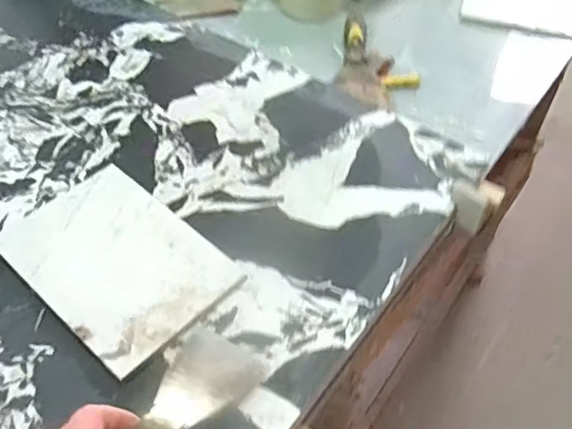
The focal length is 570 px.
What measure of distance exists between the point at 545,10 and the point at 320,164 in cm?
53.2

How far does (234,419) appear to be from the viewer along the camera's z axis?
473 millimetres

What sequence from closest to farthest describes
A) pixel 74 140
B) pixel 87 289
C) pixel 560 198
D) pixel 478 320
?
pixel 87 289 → pixel 74 140 → pixel 478 320 → pixel 560 198

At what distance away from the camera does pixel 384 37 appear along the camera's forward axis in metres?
0.87

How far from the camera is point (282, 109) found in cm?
73.6

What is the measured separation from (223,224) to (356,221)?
0.14 metres

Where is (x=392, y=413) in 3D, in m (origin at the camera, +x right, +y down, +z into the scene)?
(0.251, 0.469, 1.305)

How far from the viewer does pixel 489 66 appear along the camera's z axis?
2.688 feet

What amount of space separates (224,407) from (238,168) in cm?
29.3

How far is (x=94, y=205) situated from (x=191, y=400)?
26.4 centimetres

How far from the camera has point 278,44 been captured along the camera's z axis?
2.872 feet

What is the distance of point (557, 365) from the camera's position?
137.7cm

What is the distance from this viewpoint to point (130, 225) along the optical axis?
0.62 metres

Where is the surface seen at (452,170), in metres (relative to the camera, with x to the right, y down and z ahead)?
(0.194, -0.051, 0.651)

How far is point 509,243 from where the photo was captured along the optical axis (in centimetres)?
159.9

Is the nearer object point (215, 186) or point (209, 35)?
point (215, 186)

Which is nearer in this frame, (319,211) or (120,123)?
(319,211)

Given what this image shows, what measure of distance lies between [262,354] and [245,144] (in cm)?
27.9

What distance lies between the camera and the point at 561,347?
4.560 ft

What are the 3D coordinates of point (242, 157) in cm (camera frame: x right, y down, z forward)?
(-5.0, -6.7, 68.6)

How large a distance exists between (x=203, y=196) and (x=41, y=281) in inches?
7.29

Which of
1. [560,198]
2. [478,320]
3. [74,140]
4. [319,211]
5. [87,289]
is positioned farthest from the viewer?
[560,198]

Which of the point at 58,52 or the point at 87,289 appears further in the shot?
the point at 58,52
